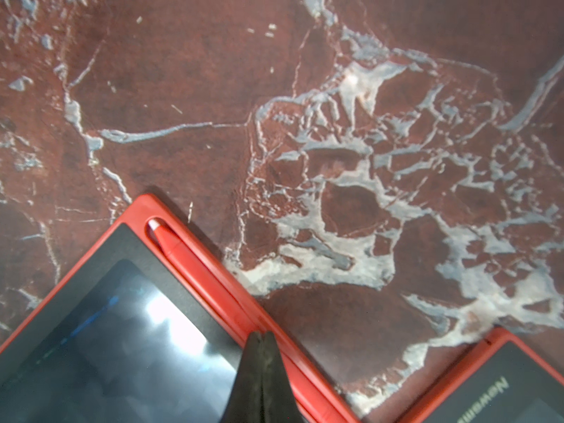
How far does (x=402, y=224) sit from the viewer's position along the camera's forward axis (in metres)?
0.101

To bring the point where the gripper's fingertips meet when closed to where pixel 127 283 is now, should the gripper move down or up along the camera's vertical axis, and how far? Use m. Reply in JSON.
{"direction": "up", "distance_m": 0.021}

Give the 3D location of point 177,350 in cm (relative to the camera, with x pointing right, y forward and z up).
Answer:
(-4.6, 10.0, -5.6)

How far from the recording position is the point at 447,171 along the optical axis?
0.099 metres

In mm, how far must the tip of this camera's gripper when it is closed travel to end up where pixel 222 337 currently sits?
17

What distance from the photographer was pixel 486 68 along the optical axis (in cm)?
9.5

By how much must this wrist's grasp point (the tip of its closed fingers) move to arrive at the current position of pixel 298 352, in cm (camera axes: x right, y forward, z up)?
(1.5, 0.8, -0.7)

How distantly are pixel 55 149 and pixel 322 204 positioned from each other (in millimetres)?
113

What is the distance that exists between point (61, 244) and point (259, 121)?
0.099m

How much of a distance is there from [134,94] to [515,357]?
0.181 meters

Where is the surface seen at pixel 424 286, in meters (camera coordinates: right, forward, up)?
(0.058, 0.105, -0.029)

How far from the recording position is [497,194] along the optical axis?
101 millimetres

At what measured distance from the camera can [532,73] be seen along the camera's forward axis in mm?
96

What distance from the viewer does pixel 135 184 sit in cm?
9.3

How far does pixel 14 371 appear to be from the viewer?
0.097 meters

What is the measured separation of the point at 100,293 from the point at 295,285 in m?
0.084

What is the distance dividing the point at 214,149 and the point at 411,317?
0.105 m

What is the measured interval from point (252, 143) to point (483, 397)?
13.6 centimetres

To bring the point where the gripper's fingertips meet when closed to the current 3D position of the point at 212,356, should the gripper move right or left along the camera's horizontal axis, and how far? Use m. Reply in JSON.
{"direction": "left", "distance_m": 0.021}

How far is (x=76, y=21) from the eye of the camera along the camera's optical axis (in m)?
0.085

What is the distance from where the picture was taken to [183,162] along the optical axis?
93 mm

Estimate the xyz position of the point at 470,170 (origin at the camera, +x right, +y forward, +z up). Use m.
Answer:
(0.072, 0.100, 0.015)
